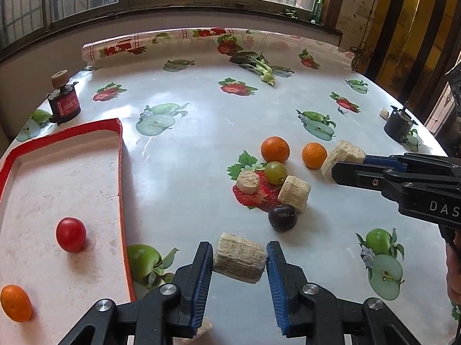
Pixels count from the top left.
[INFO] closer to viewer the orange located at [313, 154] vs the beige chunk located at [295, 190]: the beige chunk
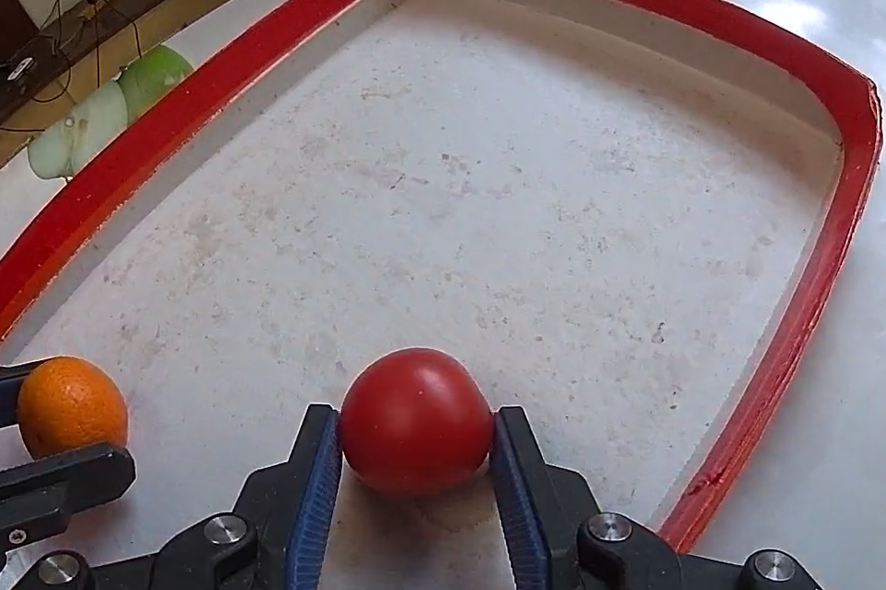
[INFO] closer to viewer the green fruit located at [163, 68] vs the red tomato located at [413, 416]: the red tomato
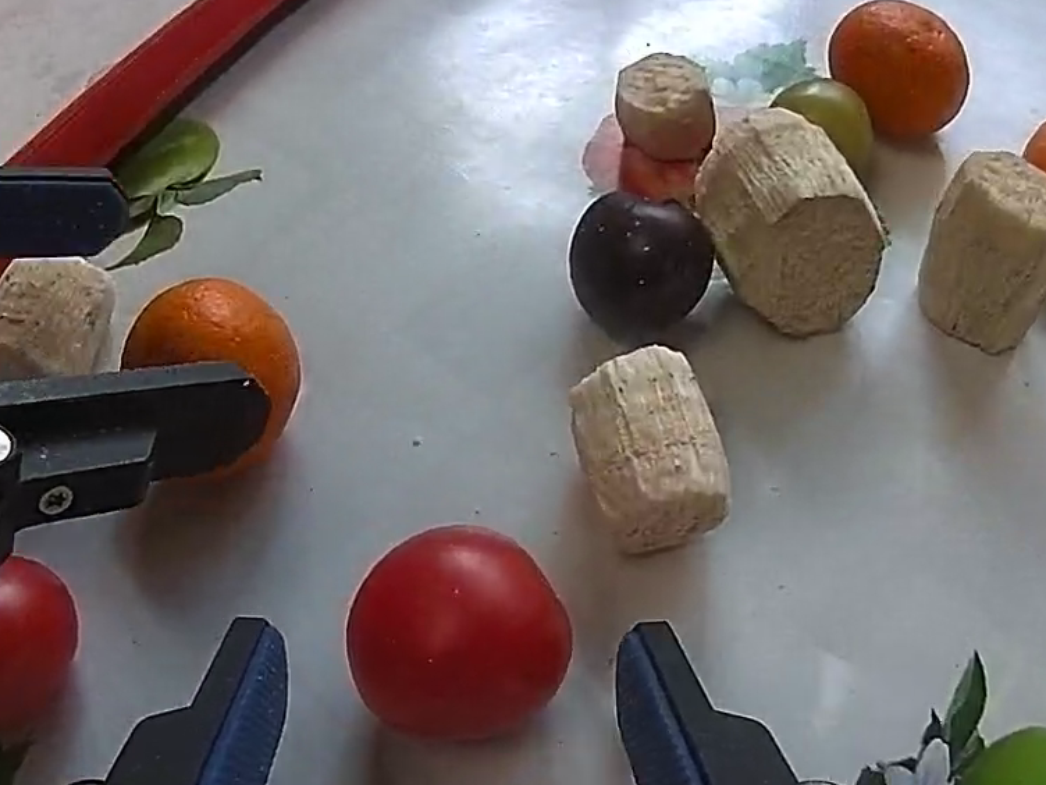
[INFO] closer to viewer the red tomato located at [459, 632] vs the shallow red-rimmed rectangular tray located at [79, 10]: the red tomato
